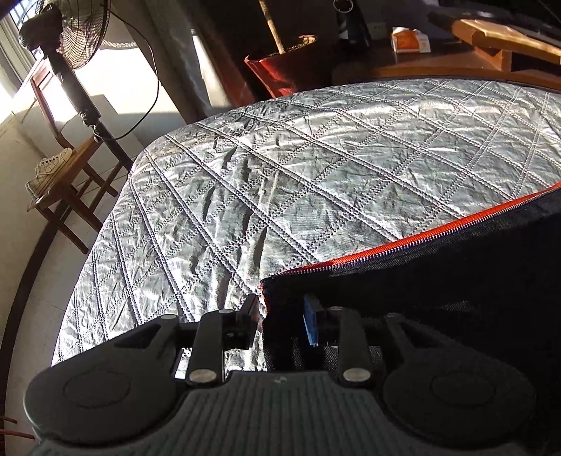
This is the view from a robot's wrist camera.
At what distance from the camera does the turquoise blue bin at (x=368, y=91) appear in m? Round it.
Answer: Not in the image.
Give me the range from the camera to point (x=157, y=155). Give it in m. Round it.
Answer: 0.38
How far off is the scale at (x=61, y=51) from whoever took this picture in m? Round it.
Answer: Can't see any scale.
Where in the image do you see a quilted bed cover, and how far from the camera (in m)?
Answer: (x=315, y=168), 0.24m
